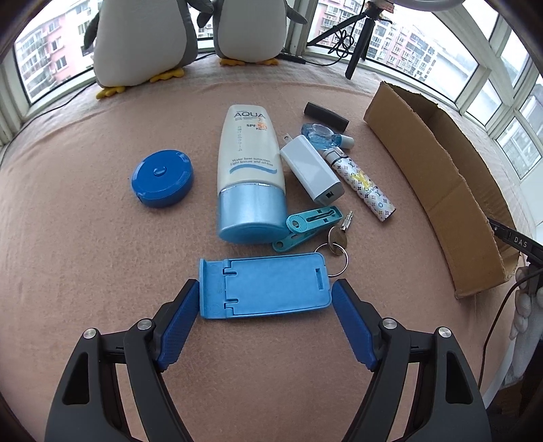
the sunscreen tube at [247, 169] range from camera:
5 inches
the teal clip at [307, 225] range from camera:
5 inches
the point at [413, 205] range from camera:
7 inches
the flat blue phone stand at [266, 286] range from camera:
5 inches
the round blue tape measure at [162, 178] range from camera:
5 inches
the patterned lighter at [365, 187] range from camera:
6 inches
